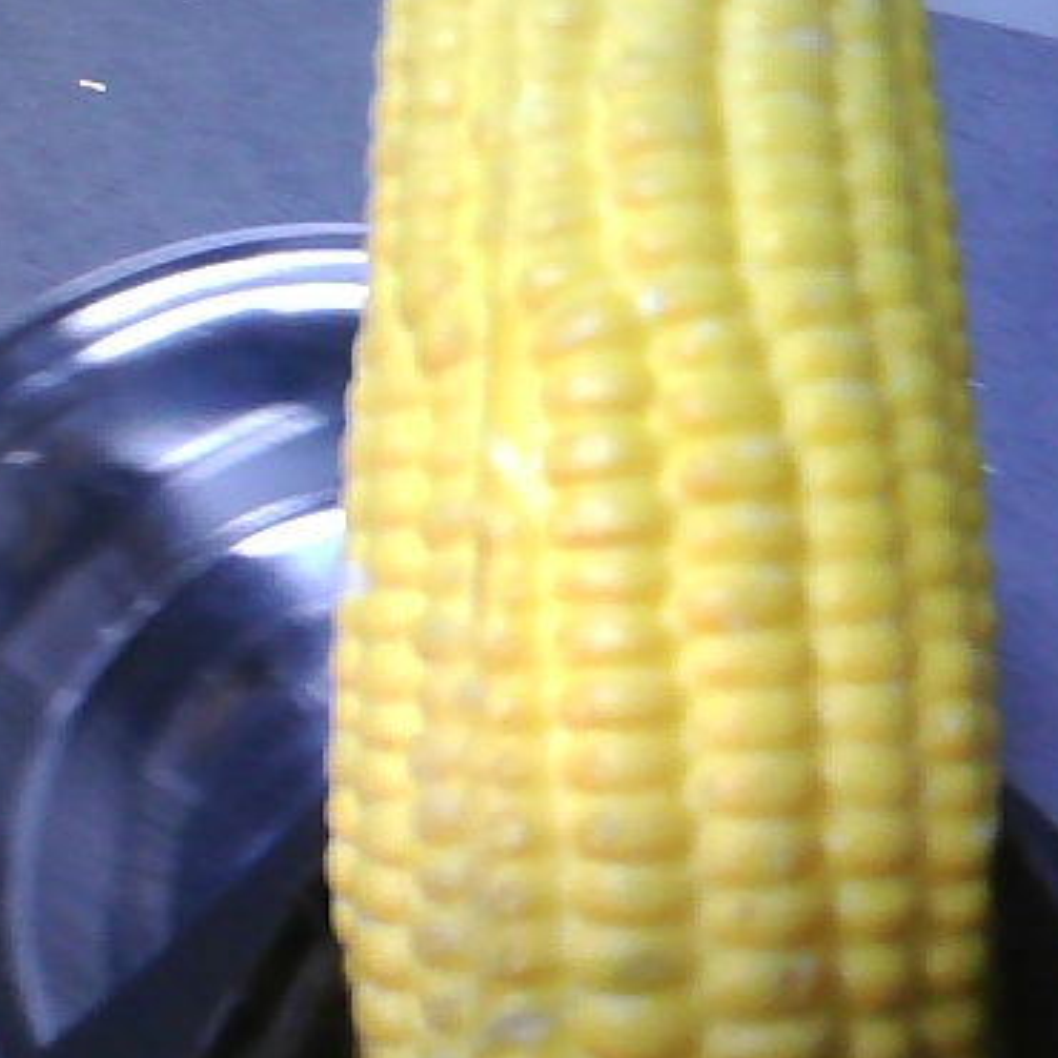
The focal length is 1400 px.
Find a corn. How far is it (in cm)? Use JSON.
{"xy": [661, 764], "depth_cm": 8.2}
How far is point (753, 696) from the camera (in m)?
0.084
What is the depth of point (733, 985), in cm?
8.0
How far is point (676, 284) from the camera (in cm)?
8.6
